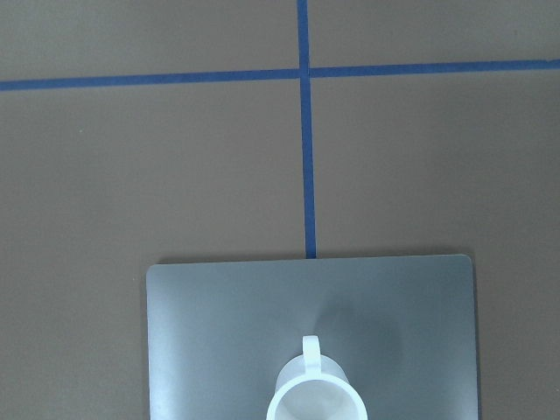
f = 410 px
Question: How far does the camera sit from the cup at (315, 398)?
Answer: 353 millimeters.

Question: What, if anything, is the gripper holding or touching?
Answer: No gripper is visible in the photo, and nothing is seen being held.

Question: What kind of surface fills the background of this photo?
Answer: A plain grey-brown surface with blue lines

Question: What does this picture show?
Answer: A white cup with a handle sits on a flat grey rectangular panel, on a grey-brown surface marked with crossing blue lines.

